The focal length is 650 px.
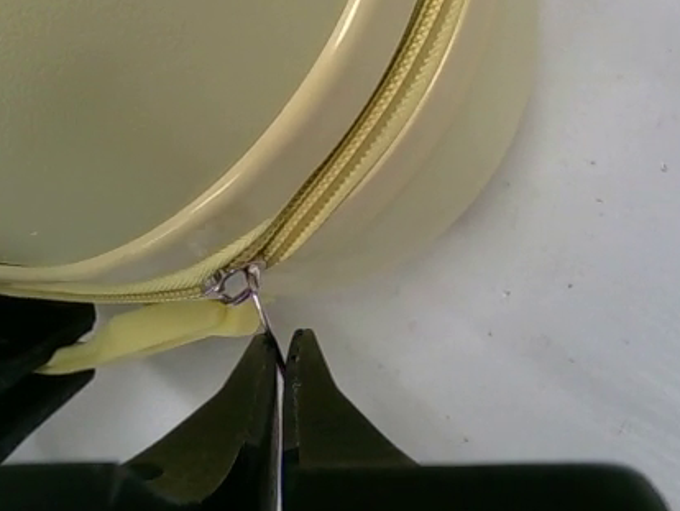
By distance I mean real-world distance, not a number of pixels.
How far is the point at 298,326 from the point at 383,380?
4.4cm

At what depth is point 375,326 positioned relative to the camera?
0.249m

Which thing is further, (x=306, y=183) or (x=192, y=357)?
(x=192, y=357)

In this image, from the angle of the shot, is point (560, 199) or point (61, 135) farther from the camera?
point (560, 199)

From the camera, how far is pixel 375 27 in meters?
0.107

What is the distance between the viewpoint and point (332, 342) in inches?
10.13

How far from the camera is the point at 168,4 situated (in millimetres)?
101

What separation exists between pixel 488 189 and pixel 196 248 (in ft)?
0.444

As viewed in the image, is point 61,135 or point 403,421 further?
point 403,421

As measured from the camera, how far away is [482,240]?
0.764 feet

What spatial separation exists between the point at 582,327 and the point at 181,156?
0.150m

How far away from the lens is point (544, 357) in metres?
0.217

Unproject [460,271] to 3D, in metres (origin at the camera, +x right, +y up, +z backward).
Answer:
(0.043, -0.006, -0.236)

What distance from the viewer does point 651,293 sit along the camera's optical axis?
0.204 metres

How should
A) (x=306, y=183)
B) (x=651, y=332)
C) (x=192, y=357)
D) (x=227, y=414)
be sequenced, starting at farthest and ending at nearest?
(x=192, y=357), (x=651, y=332), (x=306, y=183), (x=227, y=414)

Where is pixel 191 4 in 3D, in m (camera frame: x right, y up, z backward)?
(-0.024, 0.040, -0.102)

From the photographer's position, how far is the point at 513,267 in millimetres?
226

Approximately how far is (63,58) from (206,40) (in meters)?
0.023

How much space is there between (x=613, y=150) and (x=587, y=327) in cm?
5.9

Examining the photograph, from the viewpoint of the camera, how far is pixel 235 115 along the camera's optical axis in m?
0.114

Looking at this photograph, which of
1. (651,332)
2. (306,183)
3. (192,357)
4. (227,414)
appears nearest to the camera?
(227,414)

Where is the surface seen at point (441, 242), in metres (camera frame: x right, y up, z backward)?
(0.037, 0.005, -0.241)

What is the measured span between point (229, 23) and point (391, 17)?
0.027 m
